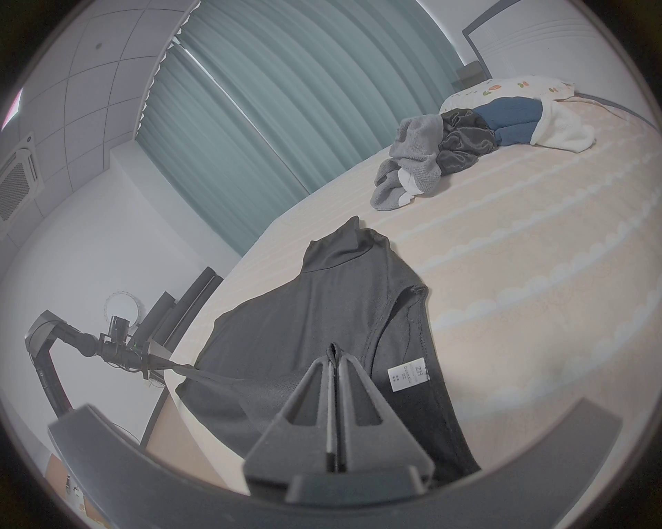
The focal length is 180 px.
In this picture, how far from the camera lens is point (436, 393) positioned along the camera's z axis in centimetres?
10.1

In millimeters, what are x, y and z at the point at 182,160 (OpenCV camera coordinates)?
(-1721, -1210, 1511)

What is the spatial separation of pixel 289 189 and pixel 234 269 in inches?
35.27

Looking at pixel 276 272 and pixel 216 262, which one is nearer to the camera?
pixel 276 272

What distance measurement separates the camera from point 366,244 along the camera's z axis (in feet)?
0.917

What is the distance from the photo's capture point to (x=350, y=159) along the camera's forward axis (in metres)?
1.239

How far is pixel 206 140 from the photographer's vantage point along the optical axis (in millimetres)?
1305

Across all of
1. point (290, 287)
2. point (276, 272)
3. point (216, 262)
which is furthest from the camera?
point (216, 262)

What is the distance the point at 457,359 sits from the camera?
0.112 metres

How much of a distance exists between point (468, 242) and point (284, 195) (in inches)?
66.06

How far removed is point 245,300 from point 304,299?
313mm

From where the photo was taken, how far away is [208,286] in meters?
2.086

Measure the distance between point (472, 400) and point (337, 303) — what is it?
185mm

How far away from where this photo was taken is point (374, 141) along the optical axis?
110.3 cm

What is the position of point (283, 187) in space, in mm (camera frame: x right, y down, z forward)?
(-432, -709, 1548)

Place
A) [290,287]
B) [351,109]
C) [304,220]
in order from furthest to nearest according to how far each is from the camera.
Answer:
[351,109] > [304,220] > [290,287]

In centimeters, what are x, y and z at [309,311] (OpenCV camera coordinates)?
(-3.3, 7.2, 26.5)

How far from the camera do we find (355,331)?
0.189 meters

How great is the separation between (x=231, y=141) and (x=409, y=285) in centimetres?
185.8

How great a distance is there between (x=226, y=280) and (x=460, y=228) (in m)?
1.151

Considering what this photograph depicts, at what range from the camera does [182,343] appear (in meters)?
0.687

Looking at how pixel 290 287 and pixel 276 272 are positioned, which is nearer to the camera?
pixel 290 287

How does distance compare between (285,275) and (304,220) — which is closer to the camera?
(285,275)
